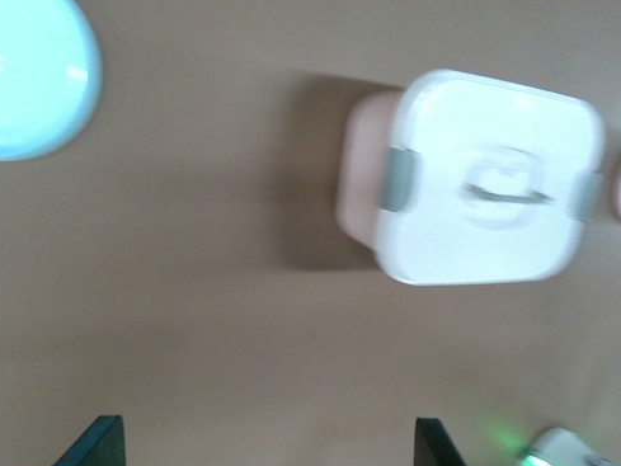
Input: What's the depth to point x=346, y=47? Use metres. Just the number.
Output: 0.631
Input: What depth does the camera see point x=545, y=382 at? Use metres. Just the number.
Output: 1.018
Input: Which has the larger depth value, point x=243, y=375 or point x=441, y=311?
Output: point x=441, y=311
Input: Please compare point x=574, y=344 and point x=577, y=70 and say which is nearer to the camera.
Output: point x=577, y=70
Input: Give me the range from the camera to point x=220, y=271. Use metres. Just the number.
Output: 0.621
